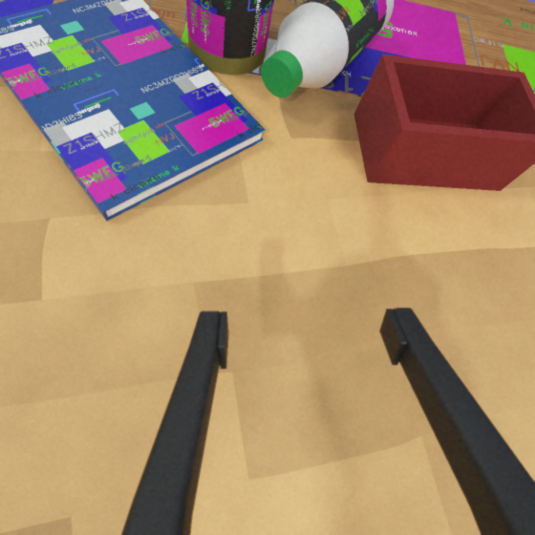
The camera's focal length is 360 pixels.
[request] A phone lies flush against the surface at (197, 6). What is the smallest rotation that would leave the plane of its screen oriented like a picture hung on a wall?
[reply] 0°
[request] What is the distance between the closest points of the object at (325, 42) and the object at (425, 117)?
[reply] 2.6 cm
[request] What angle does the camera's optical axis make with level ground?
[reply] 64°
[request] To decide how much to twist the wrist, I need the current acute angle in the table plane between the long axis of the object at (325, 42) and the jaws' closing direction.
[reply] 54°
